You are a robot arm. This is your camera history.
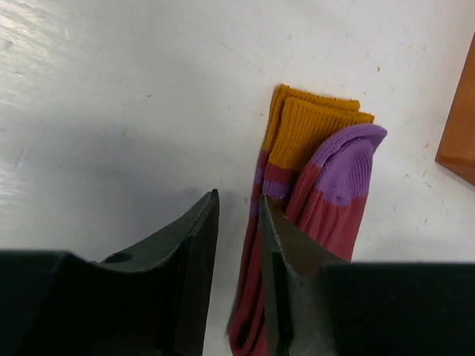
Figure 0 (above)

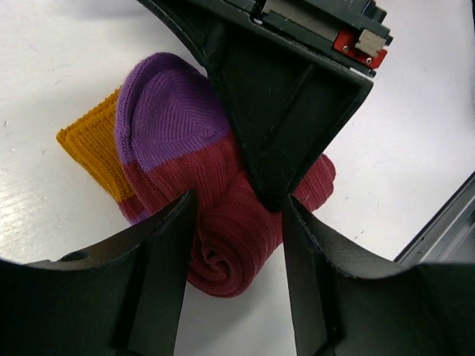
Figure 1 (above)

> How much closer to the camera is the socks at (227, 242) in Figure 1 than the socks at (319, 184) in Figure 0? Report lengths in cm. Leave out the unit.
3.3
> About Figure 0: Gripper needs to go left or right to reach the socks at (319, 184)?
right
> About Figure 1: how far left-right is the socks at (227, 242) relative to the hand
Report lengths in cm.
left by 0.4
